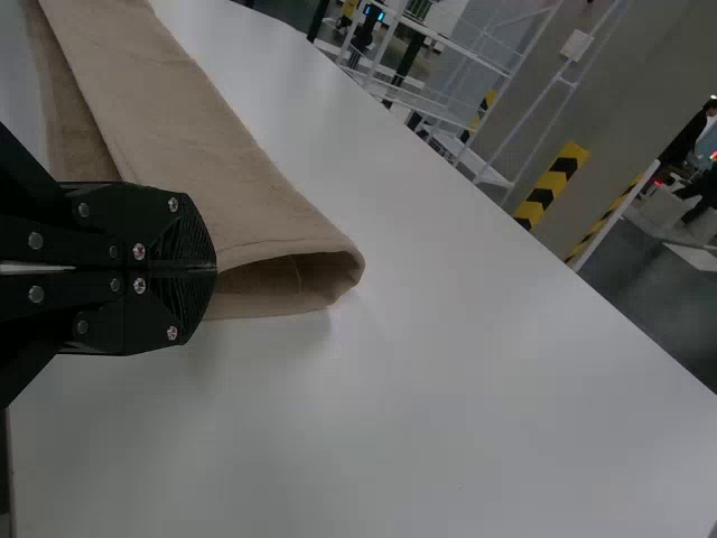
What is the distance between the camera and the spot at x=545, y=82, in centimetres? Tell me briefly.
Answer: 227 cm.
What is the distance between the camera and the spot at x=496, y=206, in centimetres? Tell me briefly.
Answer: 66 cm.
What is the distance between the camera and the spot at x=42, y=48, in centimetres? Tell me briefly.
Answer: 41 cm.
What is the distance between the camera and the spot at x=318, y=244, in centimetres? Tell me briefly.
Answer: 27 cm.
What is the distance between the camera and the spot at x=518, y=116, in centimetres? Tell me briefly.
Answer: 239 cm.
